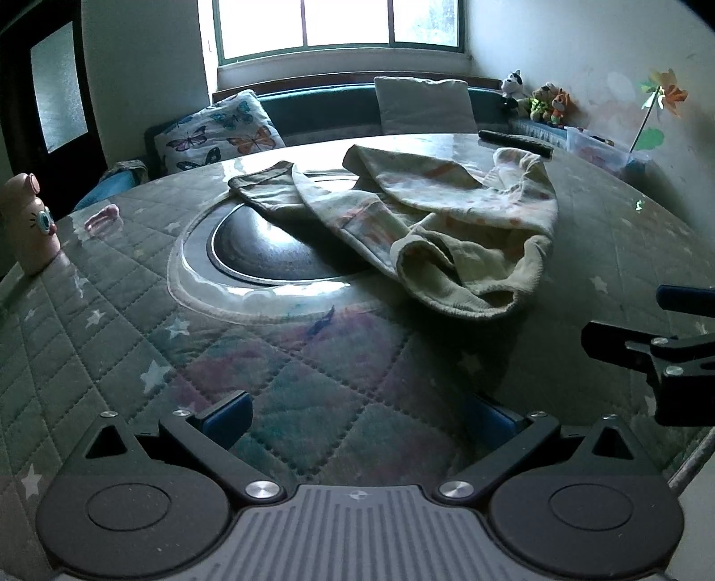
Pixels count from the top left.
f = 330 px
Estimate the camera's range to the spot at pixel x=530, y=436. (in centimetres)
8cm.
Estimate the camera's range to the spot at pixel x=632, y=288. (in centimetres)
22cm.
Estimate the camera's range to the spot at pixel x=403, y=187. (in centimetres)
35cm.
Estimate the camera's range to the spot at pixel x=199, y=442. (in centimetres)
8cm.
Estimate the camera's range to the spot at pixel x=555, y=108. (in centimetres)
147cm.
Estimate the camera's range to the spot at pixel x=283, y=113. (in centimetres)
159cm.
